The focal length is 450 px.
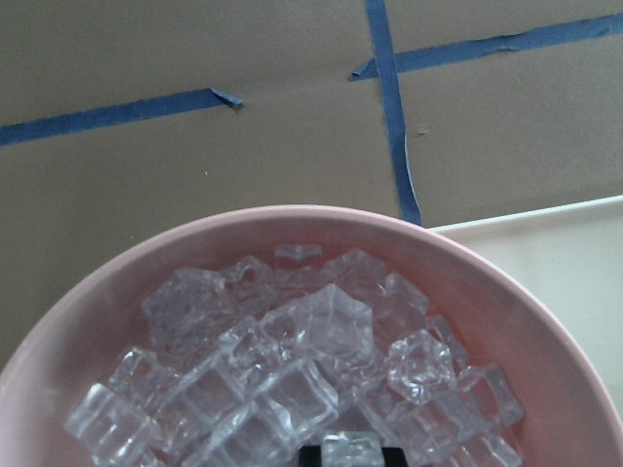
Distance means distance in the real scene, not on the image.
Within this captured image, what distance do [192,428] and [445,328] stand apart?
0.109 metres

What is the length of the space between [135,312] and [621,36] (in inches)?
11.26

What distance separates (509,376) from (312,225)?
0.104m

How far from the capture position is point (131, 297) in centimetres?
18.4

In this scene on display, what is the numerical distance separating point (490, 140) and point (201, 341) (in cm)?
18.0

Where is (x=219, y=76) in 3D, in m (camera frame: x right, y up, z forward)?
(-0.049, 0.083, 0.239)

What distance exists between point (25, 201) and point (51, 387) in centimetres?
11.3

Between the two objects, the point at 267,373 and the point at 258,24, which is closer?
the point at 267,373

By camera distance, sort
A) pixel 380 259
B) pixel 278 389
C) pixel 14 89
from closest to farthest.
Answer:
1. pixel 278 389
2. pixel 380 259
3. pixel 14 89

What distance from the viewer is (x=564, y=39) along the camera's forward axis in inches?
9.57

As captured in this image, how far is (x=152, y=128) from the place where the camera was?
23.9 centimetres

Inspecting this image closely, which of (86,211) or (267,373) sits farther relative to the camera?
(86,211)

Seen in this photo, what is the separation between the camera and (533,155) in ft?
0.797

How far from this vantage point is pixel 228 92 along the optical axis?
239 millimetres

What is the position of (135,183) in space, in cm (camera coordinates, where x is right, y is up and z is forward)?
(-9.4, 2.6, 23.9)

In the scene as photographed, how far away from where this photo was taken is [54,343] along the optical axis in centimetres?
17.3

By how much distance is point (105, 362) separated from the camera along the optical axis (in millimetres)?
185

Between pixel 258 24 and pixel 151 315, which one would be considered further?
pixel 258 24

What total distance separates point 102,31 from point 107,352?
0.167m

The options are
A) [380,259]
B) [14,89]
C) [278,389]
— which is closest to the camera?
[278,389]

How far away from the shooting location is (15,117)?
0.238 meters

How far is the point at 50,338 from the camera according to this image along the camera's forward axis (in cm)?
17.2

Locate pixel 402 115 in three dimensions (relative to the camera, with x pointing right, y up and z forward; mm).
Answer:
(48, 62, 240)
